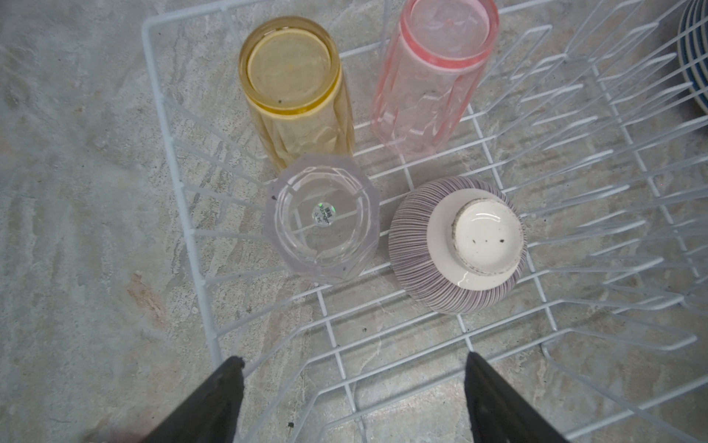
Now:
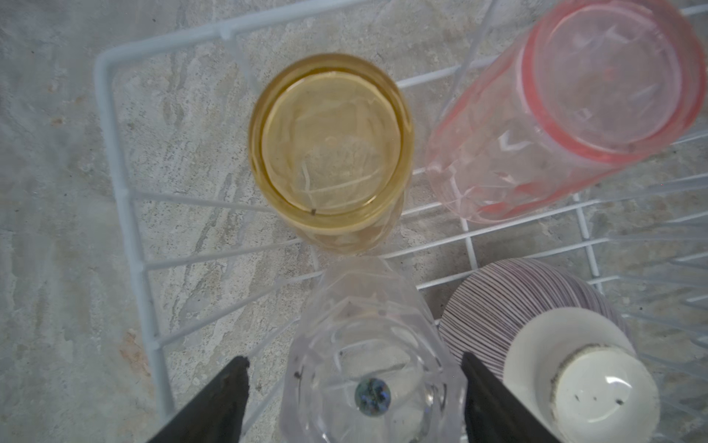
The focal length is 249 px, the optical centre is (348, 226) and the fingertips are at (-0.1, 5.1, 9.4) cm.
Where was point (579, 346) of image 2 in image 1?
[468, 201]
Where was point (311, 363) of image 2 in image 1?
[285, 194]
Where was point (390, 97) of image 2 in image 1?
[325, 41]
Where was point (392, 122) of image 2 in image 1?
[328, 54]
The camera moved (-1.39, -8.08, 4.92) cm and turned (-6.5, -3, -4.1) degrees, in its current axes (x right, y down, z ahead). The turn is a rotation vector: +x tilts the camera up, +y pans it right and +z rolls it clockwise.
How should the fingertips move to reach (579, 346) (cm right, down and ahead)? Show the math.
Match in image 1: (468, 201)
Lens distortion: small
With the camera's turn undone = (468, 201) rotated by (6.5, 3, 4.1) degrees = (489, 181)
Shift in y = 181 - 346 = -165 px
Pixels from centre = 181 - 226 = -45 px
Depth = (focal length * move down - pixels from centre * move ahead) / shift = (249 * (-8.08) - (-45) * 4.92) / (-165) = (-2011.92 - (-221.4)) / (-165) = -1790.52 / (-165) = 10.9 cm
Right of the camera ≈ 10.2 cm
Down from the camera ≈ 4.8 cm
From the fingertips = (right, down, depth) - fingertips = (10.2, 4.8, 10.9) - (-0.1, 5.1, 9.4) = (10.3, -0.3, 1.5) cm
If I closed now, would that point be between the fingertips? no
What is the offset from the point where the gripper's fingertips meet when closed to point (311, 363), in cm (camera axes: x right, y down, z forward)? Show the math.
Match in image 1: (285, 194)
Lens distortion: small
With the camera's turn undone = (285, 194) rotated by (6.5, 3, 4.1) degrees = (301, 161)
Shift in y = 161 - 363 = -202 px
Pixels from centre = 161 - 226 = -65 px
Depth = (focal length * move down - pixels from centre * move ahead) / shift = (249 * (-8.08) - (-65) * 4.92) / (-202) = (-2011.92 - (-319.8)) / (-202) = -1692.12 / (-202) = 8.4 cm
Right of the camera ≈ -1.2 cm
Down from the camera ≈ 4.3 cm
From the fingertips = (right, down, depth) - fingertips = (-1.2, 4.3, 8.4) - (-0.1, 5.1, 9.4) = (-1.1, -0.8, -1.0) cm
If I closed now, would that point be between the fingertips? maybe
